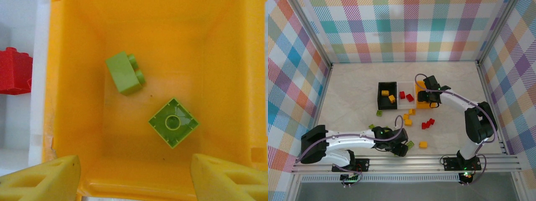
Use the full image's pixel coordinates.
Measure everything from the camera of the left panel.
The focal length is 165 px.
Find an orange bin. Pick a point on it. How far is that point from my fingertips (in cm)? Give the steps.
Where the fingertips would meet: pixel (134, 163), depth ≈ 9.3 cm
Orange bin: pixel (71, 83), depth ≈ 11.0 cm
Ahead = object depth - fingertip depth = 11.0 - 9.3 = 1.7 cm
Right of the fingertips ≈ -4.2 cm
Down from the fingertips ≈ -4.6 cm
Straight-line distance = sqrt(ahead^2 + right^2 + down^2) = sqrt(1.7^2 + (-4.2)^2 + (-4.6)^2) = 6.5 cm
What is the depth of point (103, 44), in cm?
16.4
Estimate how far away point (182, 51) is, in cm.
16.1
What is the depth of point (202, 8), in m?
0.138
